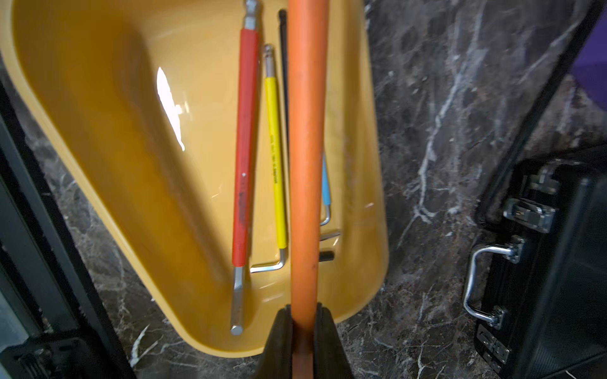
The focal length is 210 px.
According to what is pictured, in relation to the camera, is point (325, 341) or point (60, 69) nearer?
point (325, 341)

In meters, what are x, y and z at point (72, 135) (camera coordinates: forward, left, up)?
(0.112, 0.121, 0.028)

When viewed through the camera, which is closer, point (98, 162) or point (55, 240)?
point (98, 162)

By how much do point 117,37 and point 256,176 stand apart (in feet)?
0.405

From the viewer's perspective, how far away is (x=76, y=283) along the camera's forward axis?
192mm

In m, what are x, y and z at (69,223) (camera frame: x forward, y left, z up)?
(0.177, 0.193, -0.024)

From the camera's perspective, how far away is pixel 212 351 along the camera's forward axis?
0.163 meters

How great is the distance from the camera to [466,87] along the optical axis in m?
0.208

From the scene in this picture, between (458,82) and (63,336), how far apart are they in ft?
1.440

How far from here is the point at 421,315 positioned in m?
0.302

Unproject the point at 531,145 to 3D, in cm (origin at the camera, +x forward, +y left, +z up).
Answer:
(24.6, -26.7, 5.2)

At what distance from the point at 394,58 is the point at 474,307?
0.348 m

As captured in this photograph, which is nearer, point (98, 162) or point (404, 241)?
point (98, 162)

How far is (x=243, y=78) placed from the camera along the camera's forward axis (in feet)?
0.514

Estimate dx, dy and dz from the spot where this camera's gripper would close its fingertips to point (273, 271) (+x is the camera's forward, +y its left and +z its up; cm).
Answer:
(12.7, 2.9, -2.6)

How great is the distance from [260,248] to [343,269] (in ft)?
0.269

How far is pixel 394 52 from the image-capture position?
185mm

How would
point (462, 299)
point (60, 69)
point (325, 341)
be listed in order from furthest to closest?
1. point (462, 299)
2. point (60, 69)
3. point (325, 341)

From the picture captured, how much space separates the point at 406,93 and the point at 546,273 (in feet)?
0.765

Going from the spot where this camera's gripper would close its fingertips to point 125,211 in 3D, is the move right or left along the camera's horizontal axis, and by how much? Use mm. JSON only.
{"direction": "left", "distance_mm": 111}

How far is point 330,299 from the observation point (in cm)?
18.8

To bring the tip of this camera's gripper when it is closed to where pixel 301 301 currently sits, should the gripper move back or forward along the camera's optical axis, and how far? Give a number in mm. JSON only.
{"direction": "back", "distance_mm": 23}

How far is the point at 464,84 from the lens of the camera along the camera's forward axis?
207 mm

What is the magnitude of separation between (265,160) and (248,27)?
0.091 m

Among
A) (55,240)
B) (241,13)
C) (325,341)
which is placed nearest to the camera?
(325,341)

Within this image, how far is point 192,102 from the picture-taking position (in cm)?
16.4

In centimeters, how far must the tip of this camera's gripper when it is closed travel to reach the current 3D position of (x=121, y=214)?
12.2
